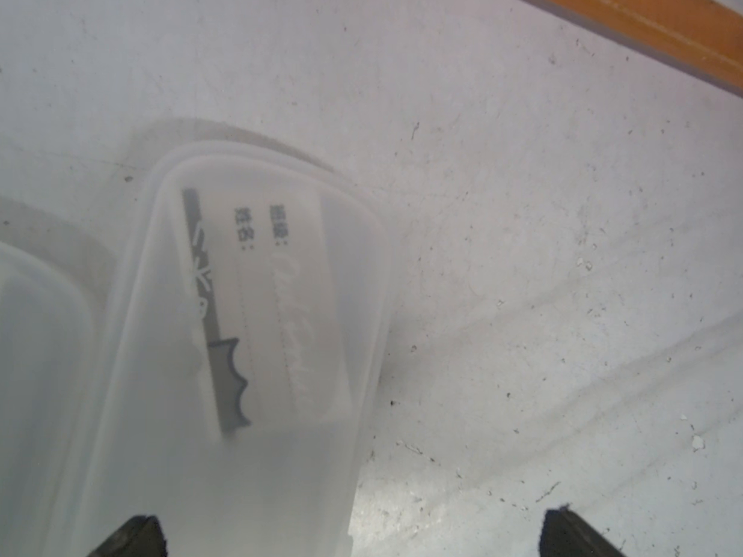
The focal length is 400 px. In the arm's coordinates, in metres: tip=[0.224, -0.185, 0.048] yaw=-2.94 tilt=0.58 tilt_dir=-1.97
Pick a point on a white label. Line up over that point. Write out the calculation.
White label: at (261, 306)
Spot straight below the gripper: (298, 471)
Offset right in the image ~ -0.012 m
Offset up in the image ~ 0.048 m
Image right, in the arm's axes = (cos(yaw), sin(yaw)) = (cos(-2.94), sin(-2.94)) = (-0.980, -0.200)
Image up, in the arm's axes = (-sin(yaw), cos(yaw)) = (0.200, -0.980)
Move = offset right * image right + offset up * image up = -0.012 * (-0.980, -0.200) + 0.048 * (0.200, -0.980) = (0.021, -0.045) m
Goal = tip + move = (0.224, -0.185) + (0.021, -0.045) = (0.245, -0.230) m
Distance to move = sqrt(0.021**2 + (-0.045)**2) = 0.050 m
Already lined up (within 0.02 m)? 0.050 >= 0.02, so no
